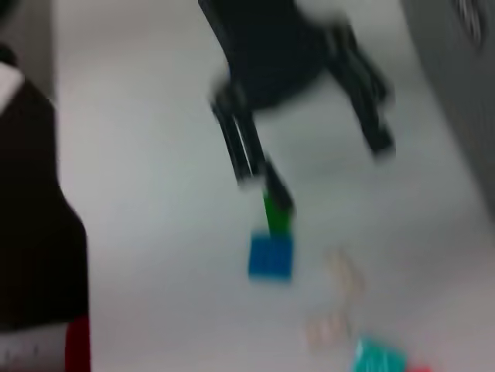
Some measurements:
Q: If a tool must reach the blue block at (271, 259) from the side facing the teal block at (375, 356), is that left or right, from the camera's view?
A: right
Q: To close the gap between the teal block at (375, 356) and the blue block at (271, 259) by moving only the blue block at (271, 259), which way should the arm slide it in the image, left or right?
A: right
